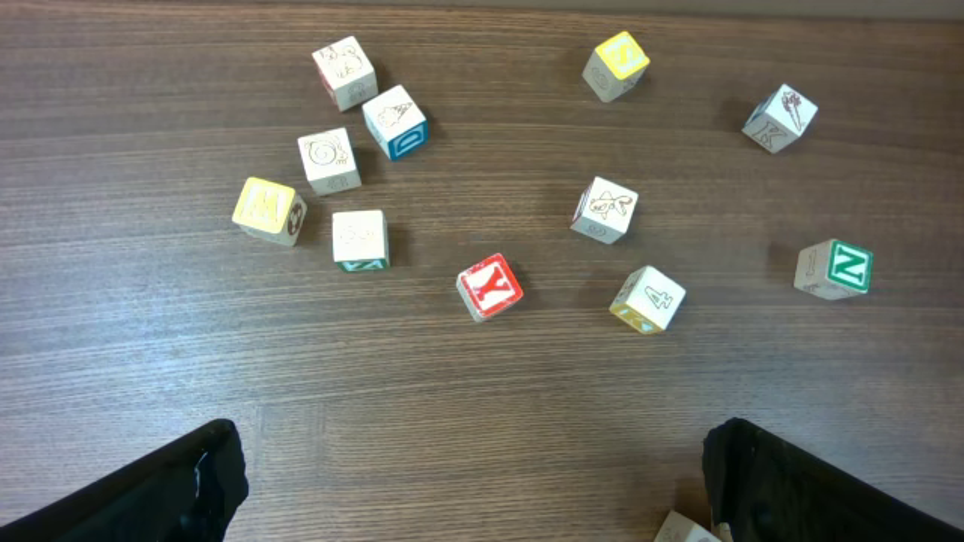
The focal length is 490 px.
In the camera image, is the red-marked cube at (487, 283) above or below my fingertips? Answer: above
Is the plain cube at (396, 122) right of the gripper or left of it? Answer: left
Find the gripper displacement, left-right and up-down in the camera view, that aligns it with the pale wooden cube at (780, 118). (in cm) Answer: right: 20.8 / up: 2.0
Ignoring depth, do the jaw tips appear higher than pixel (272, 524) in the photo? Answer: yes
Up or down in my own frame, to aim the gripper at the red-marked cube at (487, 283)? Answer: down
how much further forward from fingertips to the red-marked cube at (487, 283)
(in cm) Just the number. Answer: 18.8
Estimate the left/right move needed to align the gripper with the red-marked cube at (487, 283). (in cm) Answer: right: 0.3
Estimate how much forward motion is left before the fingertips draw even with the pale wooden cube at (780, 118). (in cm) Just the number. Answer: 28.1
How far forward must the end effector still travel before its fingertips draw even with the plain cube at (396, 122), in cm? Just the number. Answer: 24.8
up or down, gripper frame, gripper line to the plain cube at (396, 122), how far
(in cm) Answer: up: 2.1
